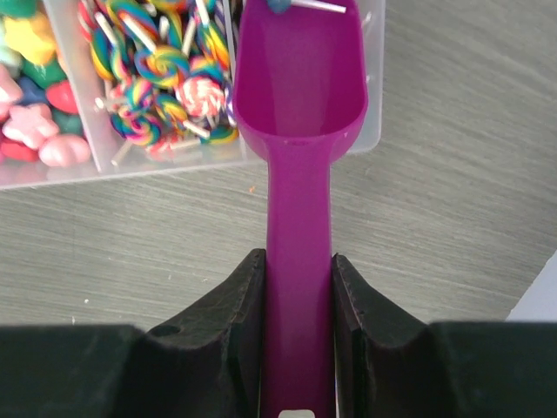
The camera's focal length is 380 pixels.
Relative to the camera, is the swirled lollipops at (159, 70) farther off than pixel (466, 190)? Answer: no
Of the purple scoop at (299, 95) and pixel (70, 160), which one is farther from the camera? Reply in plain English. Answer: Depth comparison of pixel (70, 160) and the purple scoop at (299, 95): the farther is pixel (70, 160).
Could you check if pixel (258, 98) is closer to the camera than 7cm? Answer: no
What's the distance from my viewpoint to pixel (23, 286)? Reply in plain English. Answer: Looking through the camera, pixel (23, 286) is about 27.6cm away.
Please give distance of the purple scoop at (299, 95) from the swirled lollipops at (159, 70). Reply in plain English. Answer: Measured point to point, the purple scoop at (299, 95) and the swirled lollipops at (159, 70) are 9.0cm apart.
